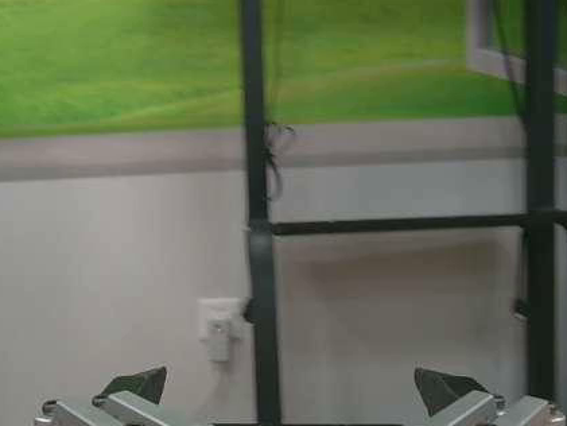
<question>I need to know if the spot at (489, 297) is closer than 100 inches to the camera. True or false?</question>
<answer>True</answer>
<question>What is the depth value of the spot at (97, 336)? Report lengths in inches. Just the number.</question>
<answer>41.9</answer>
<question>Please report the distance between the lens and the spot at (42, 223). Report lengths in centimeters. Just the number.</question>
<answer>106.0</answer>
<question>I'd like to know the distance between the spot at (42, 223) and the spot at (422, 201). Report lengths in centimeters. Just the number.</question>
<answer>77.6</answer>
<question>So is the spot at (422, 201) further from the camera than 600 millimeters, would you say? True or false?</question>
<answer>True</answer>
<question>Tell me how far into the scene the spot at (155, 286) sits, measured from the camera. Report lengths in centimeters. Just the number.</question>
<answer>106.9</answer>
